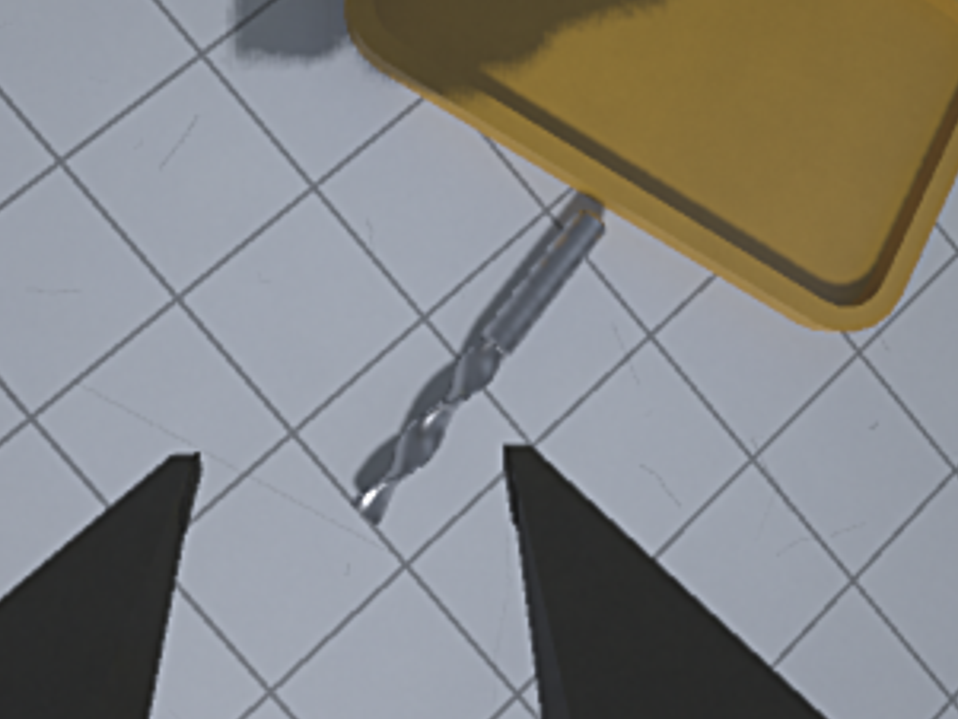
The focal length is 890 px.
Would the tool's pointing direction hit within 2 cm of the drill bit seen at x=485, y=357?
no

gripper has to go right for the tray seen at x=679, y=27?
yes

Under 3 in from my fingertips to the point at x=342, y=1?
no

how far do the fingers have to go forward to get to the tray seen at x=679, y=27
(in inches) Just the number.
6.2

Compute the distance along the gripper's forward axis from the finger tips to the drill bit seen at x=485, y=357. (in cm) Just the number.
8.6

